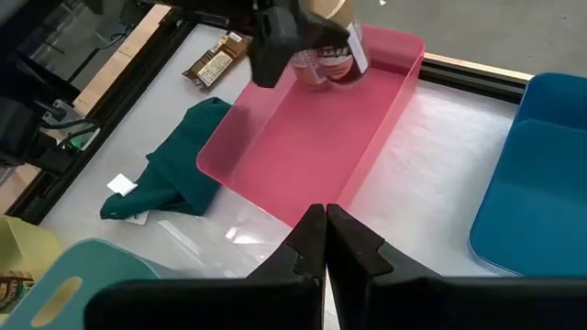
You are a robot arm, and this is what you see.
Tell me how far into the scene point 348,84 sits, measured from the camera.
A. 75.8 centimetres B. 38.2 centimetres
B
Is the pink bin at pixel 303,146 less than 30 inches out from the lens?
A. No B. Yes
B
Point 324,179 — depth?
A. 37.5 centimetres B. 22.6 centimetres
A
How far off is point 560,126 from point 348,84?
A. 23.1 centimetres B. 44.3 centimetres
A
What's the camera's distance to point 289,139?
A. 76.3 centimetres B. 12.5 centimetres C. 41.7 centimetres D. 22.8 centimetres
C
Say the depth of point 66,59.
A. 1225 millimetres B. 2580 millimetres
B
